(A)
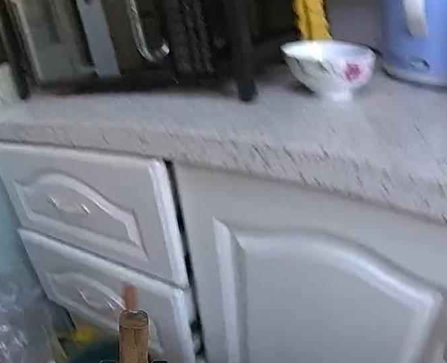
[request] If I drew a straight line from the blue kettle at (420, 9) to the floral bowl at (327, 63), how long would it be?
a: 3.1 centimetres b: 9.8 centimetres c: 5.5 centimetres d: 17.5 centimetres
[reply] d
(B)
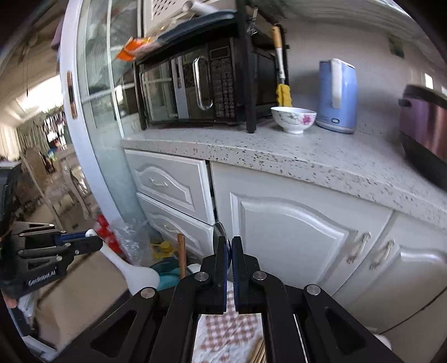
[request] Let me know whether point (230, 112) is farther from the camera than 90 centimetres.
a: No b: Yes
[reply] a
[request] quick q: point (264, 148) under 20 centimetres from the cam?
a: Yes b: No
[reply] b
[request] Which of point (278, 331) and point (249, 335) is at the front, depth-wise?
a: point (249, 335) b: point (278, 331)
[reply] b
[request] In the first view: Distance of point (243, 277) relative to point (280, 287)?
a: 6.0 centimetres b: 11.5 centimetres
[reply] a
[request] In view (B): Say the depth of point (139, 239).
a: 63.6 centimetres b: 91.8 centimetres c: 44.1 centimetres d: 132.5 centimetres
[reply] a
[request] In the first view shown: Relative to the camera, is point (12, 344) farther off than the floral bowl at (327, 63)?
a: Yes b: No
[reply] a
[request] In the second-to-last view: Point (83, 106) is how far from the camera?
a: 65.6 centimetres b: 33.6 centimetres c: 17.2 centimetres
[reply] a
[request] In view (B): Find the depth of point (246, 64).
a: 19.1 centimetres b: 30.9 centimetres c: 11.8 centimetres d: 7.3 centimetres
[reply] b
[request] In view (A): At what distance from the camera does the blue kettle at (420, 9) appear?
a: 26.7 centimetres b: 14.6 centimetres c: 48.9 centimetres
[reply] c
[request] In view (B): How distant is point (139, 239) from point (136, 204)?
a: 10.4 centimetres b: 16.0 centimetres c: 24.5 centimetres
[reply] c
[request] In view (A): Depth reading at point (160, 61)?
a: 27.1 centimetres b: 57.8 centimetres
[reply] b
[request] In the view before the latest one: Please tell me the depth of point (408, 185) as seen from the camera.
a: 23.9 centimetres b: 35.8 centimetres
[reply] b
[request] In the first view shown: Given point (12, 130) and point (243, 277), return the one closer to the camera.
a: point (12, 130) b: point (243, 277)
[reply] b
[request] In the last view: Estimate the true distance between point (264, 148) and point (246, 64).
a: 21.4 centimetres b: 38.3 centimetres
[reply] a
